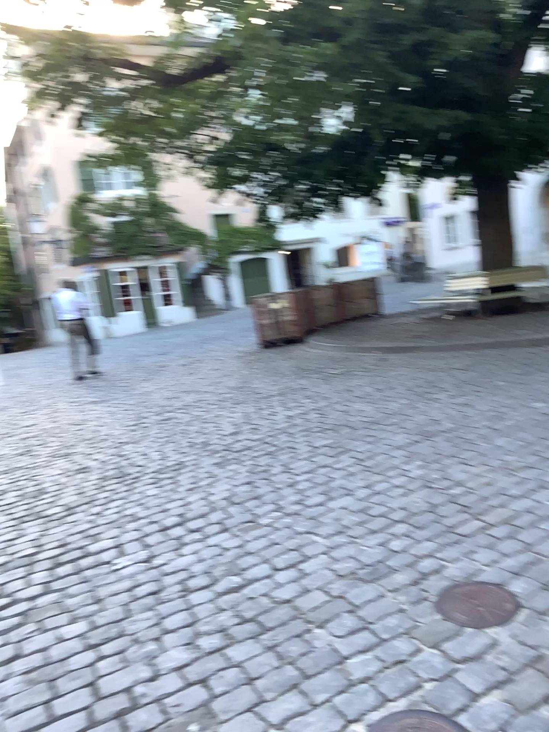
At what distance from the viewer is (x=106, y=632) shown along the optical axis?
7.99 ft

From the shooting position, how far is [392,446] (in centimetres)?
428

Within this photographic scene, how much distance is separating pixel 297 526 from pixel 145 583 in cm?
82

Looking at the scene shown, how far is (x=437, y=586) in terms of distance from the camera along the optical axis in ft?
7.92

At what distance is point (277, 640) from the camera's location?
2.20 metres

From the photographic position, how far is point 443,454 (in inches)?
156

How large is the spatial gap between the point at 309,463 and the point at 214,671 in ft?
7.02

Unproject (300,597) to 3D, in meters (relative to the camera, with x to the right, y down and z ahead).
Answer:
(0.11, 0.98, 2.47)

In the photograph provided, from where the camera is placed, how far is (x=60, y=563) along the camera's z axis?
10.2ft

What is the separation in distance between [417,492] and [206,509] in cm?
123

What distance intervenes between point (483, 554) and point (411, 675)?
86 cm

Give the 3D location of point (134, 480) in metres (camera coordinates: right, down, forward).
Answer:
(-0.99, 0.87, 4.32)

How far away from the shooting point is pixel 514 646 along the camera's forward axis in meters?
2.00

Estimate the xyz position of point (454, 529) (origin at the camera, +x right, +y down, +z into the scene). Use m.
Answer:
(0.87, 0.82, 2.89)

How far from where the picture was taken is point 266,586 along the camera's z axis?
8.55 ft

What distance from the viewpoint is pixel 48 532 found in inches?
140
